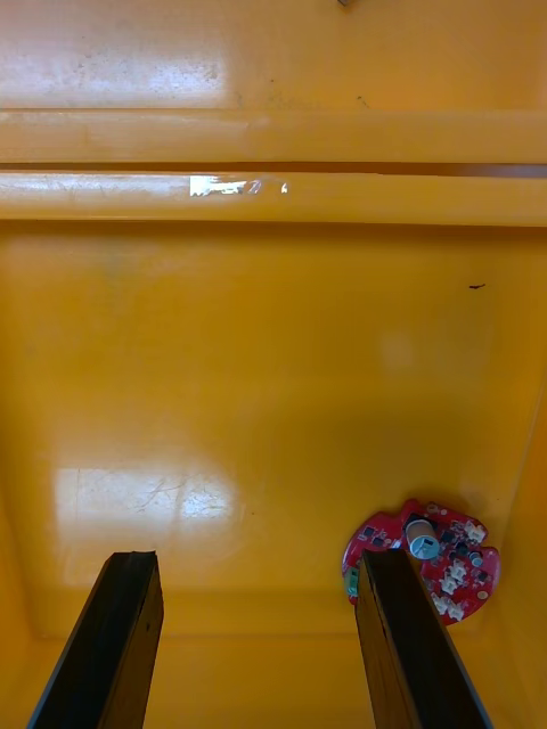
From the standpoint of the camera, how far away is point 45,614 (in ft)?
0.94

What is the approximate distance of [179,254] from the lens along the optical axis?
0.21m

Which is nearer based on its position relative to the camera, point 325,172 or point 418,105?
point 325,172

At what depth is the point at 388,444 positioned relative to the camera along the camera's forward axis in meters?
0.25

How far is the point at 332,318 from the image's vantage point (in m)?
0.22

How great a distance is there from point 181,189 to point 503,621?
12.45 inches

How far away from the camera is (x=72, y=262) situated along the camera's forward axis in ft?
0.70

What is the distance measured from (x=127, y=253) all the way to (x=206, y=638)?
0.25 meters

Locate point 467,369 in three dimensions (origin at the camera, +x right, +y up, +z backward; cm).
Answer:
(10.8, -0.8, -23.4)

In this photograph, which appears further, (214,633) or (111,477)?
(214,633)

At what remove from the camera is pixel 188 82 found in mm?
188

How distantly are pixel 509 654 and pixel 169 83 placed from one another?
36.9 centimetres

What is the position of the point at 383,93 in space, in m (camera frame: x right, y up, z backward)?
(0.052, 0.112, -0.191)

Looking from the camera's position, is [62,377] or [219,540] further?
[219,540]

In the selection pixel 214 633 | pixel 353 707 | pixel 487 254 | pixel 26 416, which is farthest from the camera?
pixel 214 633

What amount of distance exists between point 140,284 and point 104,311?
0.077 feet

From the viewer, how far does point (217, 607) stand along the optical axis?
288 millimetres

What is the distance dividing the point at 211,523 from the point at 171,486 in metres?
0.03

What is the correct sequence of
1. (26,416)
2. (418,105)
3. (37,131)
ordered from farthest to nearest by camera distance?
(26,416)
(418,105)
(37,131)

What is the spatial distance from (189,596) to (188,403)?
137 mm

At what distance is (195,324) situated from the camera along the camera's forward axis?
8.82 inches

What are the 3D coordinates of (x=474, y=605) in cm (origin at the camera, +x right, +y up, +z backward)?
(13.0, -15.5, -27.2)

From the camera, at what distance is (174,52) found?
18.5cm
